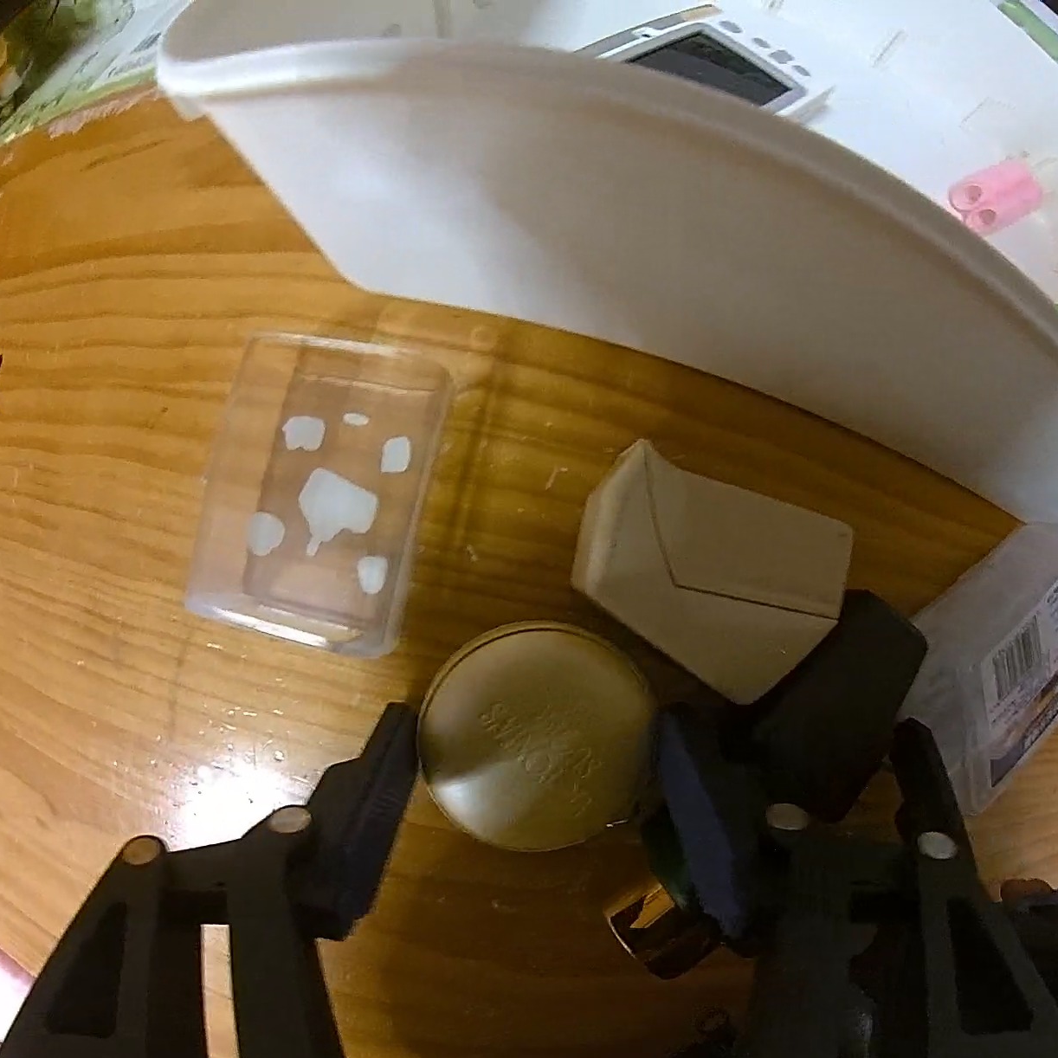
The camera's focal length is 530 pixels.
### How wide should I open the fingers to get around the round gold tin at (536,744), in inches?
about 2.0 in

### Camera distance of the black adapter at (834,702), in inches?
about 4.1 in

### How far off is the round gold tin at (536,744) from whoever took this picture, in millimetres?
about 108 mm

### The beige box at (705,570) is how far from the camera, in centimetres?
about 10.1 cm

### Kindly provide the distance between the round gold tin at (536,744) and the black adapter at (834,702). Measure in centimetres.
about 6.8 cm

